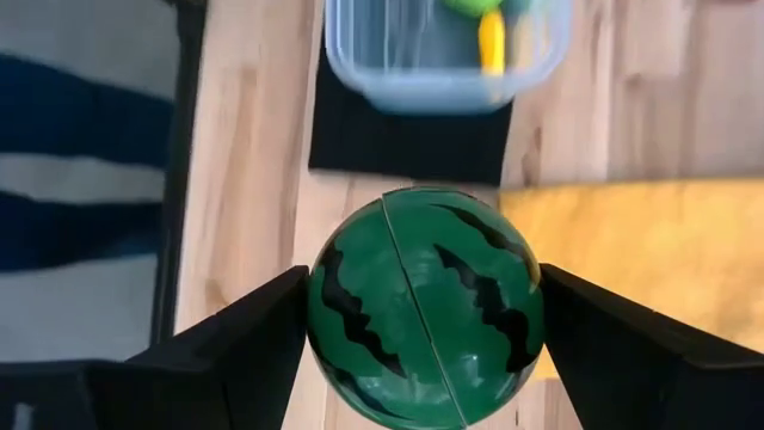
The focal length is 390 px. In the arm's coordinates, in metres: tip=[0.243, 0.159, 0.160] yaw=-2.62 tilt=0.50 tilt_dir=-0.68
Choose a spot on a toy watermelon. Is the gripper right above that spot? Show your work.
Toy watermelon: pixel (425, 303)
Spot straight below the gripper: (428, 282)
Offset right in the picture ≈ 0.003 m
Offset up in the picture ≈ -0.003 m
Picture right, in the arm's axes = (cos(yaw), sin(yaw)) = (cos(-2.62), sin(-2.62)) = (-0.867, -0.498)
Picture up, in the arm's axes = (-sin(yaw), cos(yaw)) = (0.498, -0.867)
Move = offset right * picture right + offset up * picture up = 0.003 * (-0.867, -0.498) + (-0.003) * (0.498, -0.867) = (-0.004, 0.001) m
Target = tip + move = (0.243, 0.159) + (-0.004, 0.001) = (0.239, 0.160) m
Distance to move = sqrt((-0.004)^2 + 0.001^2) = 0.004 m
Lined up (within 0.02 m)? 0.004 < 0.02, so yes
